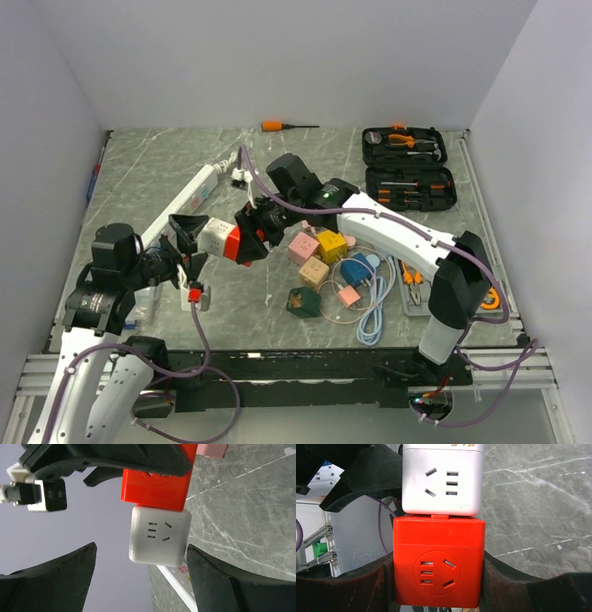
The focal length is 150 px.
depth from camera for pixel (442, 515)
Reply in plain English.
The depth of pixel (442, 515) is 0.100 m.
depth from camera for pixel (435, 585)
Reply in plain English.
The depth of pixel (435, 585) is 0.098 m.
depth from camera for pixel (419, 560)
Reply in plain English.
The depth of pixel (419, 560) is 0.096 m.
